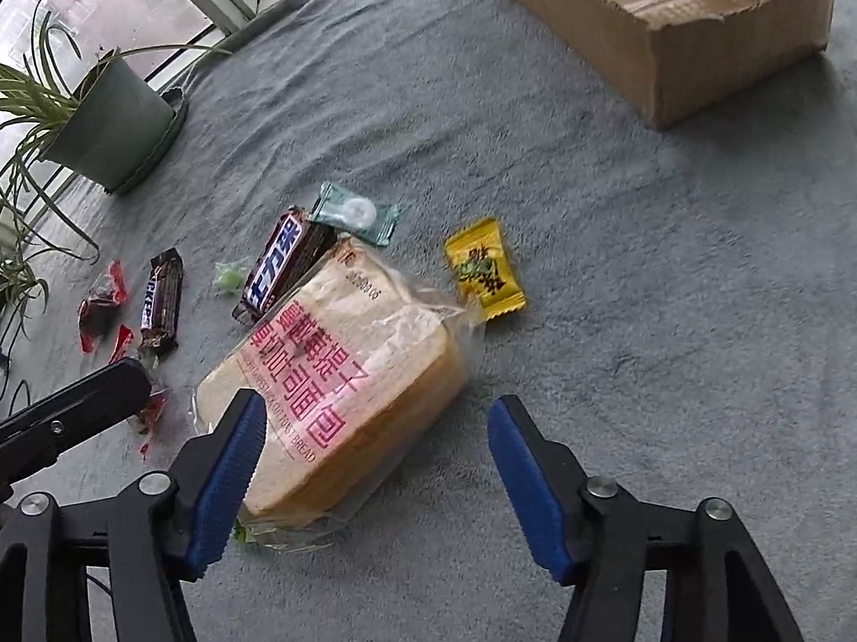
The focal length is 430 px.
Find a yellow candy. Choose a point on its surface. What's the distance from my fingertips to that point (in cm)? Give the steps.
Where the fingertips would meet: pixel (375, 411), depth ≈ 12.9 cm
Yellow candy: pixel (483, 268), depth ≈ 17.9 cm
Ahead = object depth − fingertip depth = 17.9 − 12.9 = 5.0 cm
Right of the fingertips ≈ 4.6 cm
Down from the fingertips ≈ -4.7 cm
Distance = √(ahead² + right² + down²) = √(5.0² + 4.6² + (-4.7)²) = 8.3 cm
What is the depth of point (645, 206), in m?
0.16
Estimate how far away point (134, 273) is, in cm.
34.4
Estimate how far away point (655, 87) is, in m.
0.14
